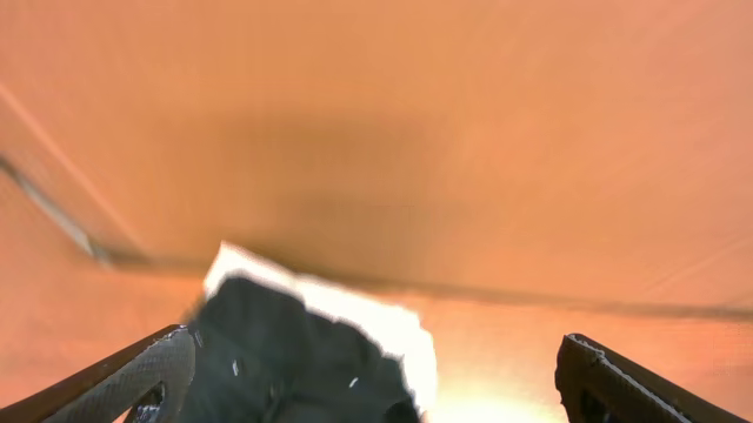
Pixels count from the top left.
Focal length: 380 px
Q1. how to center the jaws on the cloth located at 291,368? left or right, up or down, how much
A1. left: 7.1 centimetres / down: 17.8 centimetres

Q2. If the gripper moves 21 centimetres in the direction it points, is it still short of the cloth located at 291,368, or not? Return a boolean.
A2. false

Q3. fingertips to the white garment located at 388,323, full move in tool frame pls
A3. right: 1.1 centimetres / down: 21.1 centimetres / forward: 24.1 centimetres

